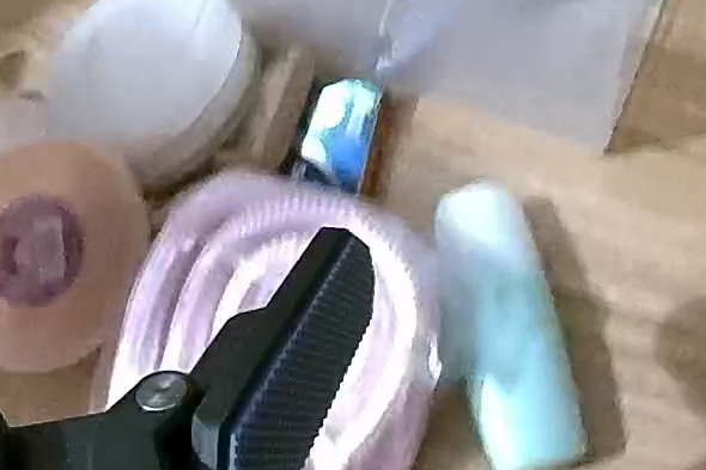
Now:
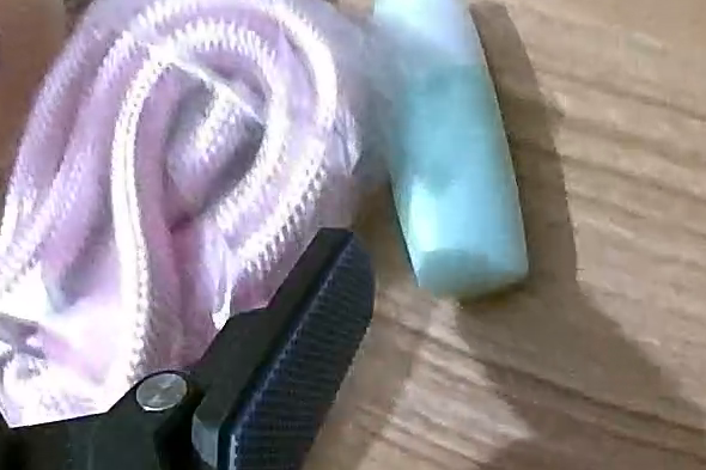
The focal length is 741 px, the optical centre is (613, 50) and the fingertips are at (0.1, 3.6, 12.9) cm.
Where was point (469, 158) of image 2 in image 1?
[531, 353]
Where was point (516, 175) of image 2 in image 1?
[571, 364]
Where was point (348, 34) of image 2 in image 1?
[421, 252]
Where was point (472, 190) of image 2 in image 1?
[534, 382]
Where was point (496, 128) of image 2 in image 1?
[552, 323]
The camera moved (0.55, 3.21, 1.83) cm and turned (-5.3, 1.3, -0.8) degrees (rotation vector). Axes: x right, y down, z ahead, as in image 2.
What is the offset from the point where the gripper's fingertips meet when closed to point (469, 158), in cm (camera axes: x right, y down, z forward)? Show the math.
Same point in image 1: (531, 353)
Lens distortion: too large to triangulate
Estimated depth ≈ 13.9 cm
Right of the camera = (x - centre x) × depth / focal length = (469 - 613) × 13.9 / 741 = -2.7 cm
Down from the camera = (y - centre y) × depth / focal length = (158 - 50) × 13.9 / 741 = 2.0 cm
Offset = (right, down, depth) - fingertips = (-2.7, 2.0, 13.9) - (0.1, 3.6, 12.9) = (-2.8, -1.6, 1.0) cm
Would the fingertips close on that exact spot? maybe
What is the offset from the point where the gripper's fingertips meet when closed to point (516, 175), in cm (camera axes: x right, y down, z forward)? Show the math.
Same point in image 1: (571, 364)
Lens distortion: too large to triangulate
Estimated depth ≈ 15.2 cm
Right of the camera = (x - centre x) × depth / focal length = (516 - 613) × 15.2 / 741 = -2.0 cm
Down from the camera = (y - centre y) × depth / focal length = (175 - 50) × 15.2 / 741 = 2.6 cm
Offset = (right, down, depth) - fingertips = (-2.0, 2.6, 15.2) - (0.1, 3.6, 12.9) = (-2.1, -1.0, 2.3) cm
Would the fingertips close on that exact spot? no
